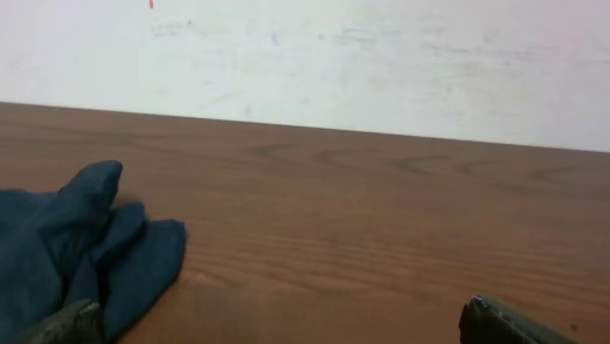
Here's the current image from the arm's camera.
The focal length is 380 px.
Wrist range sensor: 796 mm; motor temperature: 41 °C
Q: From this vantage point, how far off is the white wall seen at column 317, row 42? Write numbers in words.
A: Five hundred forty-eight millimetres.
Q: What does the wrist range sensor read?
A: 796 mm
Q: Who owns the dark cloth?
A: The photo can't tell me who owns it.
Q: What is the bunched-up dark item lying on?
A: It is lying on the brown wood-grain surface.
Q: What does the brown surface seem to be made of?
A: Wood, or a wood-look laminate.
